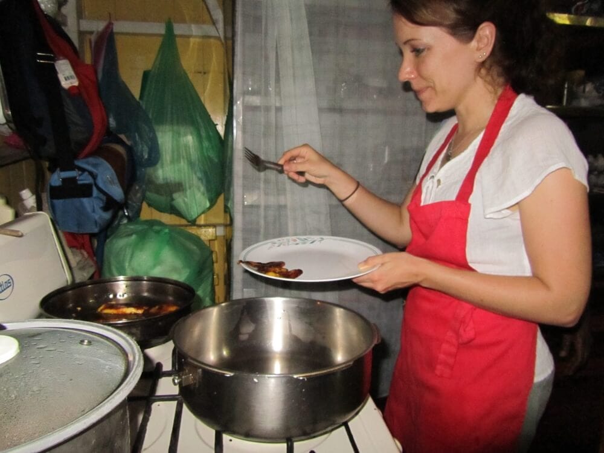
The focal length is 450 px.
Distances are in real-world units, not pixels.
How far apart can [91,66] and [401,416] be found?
1.75 m

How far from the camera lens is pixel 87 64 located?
72.3 inches

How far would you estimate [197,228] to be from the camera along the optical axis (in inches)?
97.3

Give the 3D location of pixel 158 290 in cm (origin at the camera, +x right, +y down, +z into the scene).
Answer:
(-42, 18, 131)

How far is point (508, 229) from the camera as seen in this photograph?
3.24 feet

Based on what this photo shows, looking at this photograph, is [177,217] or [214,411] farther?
[177,217]

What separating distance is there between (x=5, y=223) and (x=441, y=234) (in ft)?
3.54

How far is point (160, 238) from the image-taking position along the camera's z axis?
1.87 meters

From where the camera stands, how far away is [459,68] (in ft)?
3.53

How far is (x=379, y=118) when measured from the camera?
1.89 meters

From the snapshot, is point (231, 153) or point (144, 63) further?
point (144, 63)

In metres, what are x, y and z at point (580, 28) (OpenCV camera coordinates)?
(1.27, -0.91, 2.06)

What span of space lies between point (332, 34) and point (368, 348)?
1.38m

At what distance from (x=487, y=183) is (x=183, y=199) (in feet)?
5.10

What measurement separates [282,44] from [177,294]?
1.04m

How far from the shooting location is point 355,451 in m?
0.78

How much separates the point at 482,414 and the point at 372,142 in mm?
1158

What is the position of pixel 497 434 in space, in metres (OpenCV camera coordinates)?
(0.47, 0.50, 1.08)

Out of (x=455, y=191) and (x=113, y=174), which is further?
(x=113, y=174)

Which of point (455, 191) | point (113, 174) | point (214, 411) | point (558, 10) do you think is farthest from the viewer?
point (558, 10)

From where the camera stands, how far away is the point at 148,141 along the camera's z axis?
208cm

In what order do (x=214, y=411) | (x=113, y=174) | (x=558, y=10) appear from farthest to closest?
(x=558, y=10), (x=113, y=174), (x=214, y=411)

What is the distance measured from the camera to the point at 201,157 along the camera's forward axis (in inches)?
84.5
